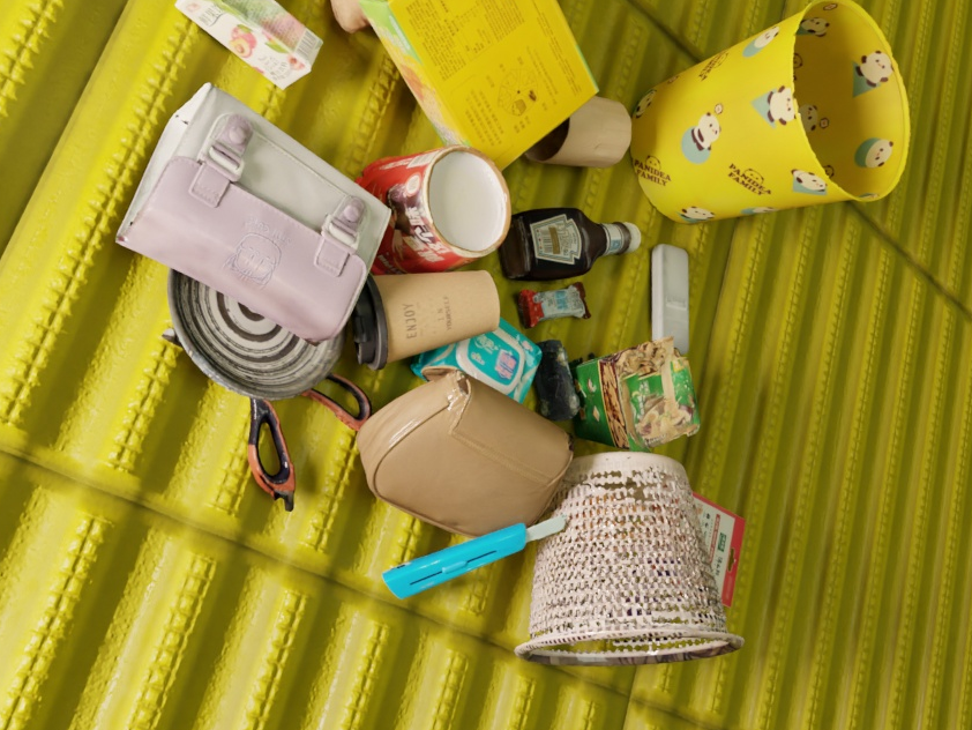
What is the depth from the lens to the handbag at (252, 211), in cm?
89.9
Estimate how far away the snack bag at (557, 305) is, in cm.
117.9
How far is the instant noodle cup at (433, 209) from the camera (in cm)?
103.2
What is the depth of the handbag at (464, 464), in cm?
101.0
